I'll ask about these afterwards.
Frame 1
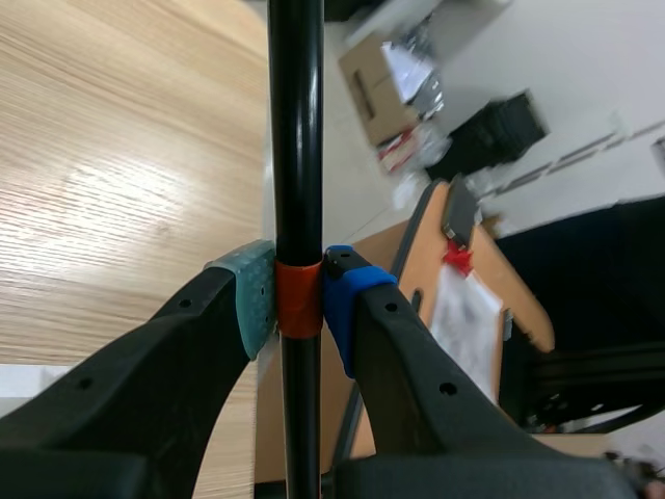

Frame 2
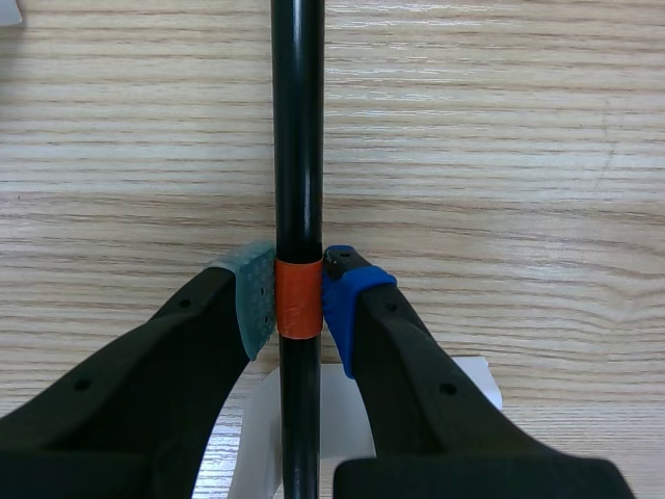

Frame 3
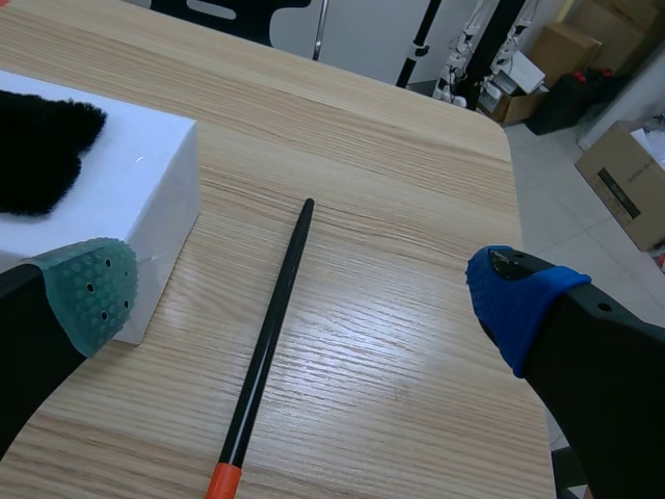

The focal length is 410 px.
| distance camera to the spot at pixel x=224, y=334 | 24.6 centimeters |
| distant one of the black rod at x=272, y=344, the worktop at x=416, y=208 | The worktop |
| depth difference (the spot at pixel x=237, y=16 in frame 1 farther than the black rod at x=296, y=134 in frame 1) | 39.3 centimeters |
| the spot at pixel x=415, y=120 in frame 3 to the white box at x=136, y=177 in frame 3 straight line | 29.8 centimeters |
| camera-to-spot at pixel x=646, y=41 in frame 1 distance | 157.3 centimeters |
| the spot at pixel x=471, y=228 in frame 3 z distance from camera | 34.4 centimeters |
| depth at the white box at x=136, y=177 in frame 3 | 20.2 centimeters |
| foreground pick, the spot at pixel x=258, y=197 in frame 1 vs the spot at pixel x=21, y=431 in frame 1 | The spot at pixel x=21, y=431 in frame 1 |
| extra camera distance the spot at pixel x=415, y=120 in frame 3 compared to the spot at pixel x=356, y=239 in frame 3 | 10.8 centimeters |
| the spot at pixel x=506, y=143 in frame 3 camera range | 42.9 centimeters |
